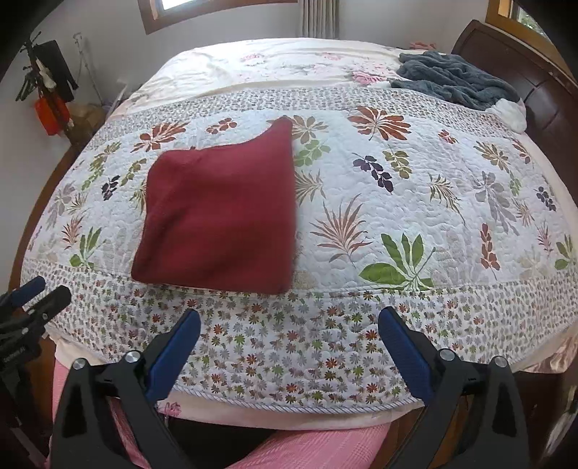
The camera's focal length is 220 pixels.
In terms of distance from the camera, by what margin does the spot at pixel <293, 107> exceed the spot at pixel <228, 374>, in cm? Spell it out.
Twenty-nine centimetres
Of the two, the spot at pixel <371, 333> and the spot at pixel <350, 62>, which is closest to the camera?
The spot at pixel <371, 333>
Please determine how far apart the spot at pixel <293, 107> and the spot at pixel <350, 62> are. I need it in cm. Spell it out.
Fifty-five centimetres
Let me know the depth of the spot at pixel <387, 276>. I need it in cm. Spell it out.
Twenty-eight centimetres
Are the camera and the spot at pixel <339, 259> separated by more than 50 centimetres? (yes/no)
No
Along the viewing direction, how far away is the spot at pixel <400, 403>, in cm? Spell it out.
Twenty centimetres
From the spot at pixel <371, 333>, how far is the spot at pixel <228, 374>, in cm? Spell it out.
Nineteen centimetres
